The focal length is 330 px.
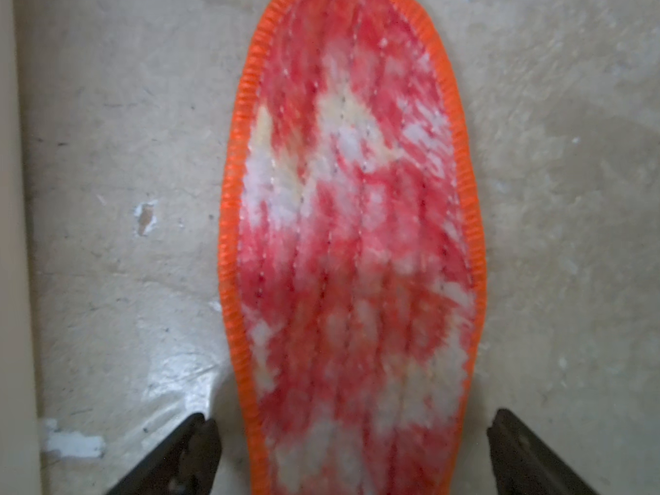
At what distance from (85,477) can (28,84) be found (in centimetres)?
11.0

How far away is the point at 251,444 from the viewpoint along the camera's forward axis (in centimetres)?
9.5

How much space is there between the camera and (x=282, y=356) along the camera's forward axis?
9.3 centimetres

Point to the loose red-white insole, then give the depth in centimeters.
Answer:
(353, 236), 9.1 centimeters

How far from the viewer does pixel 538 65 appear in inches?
3.68

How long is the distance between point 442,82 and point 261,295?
0.07 m

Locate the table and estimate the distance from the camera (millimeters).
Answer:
[614,256], 95 millimeters

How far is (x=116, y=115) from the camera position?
0.10 m

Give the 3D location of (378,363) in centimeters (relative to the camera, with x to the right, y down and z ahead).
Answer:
(1.4, 3.1, 9.2)

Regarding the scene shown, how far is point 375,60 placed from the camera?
0.09m

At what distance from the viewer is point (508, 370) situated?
0.10 m

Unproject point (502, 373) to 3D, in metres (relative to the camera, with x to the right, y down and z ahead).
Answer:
(0.054, 0.036, 0.099)

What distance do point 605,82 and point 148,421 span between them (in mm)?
168

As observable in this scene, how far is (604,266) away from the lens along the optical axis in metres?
0.10

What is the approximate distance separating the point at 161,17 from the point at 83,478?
0.13 meters

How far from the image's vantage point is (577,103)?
0.307ft
